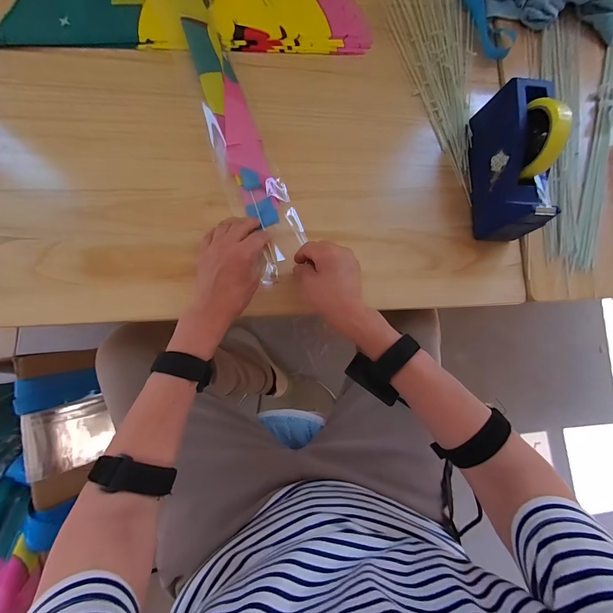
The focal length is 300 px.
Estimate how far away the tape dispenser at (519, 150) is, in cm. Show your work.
Opposite edges: (519, 77), (519, 238)
Actual size ≈ 23.3 cm
Size in the image = 238 - 77 = 161 px
Depth = focal length × actual size / size in the image = 300 × 23.3 / 161 = 43.4 cm
